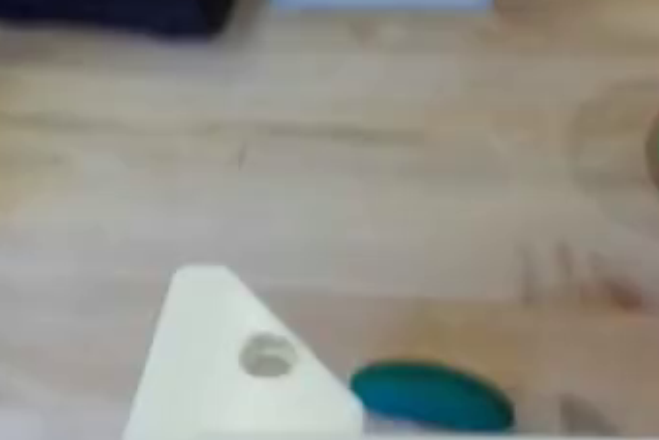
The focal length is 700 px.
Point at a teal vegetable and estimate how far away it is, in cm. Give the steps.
Location: (431, 396)
Edge pixels: (349, 381), (512, 409)
Apparent span = √((512 − 349)² + (409 − 381)²) = 165 px
Physical span ≈ 9.0 cm
Distance = focal length × physical span ÷ apparent span = 700 × 9.0 ÷ 165 = 38.2 cm
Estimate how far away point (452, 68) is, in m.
0.55
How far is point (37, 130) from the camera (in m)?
0.54
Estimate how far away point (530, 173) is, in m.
0.49
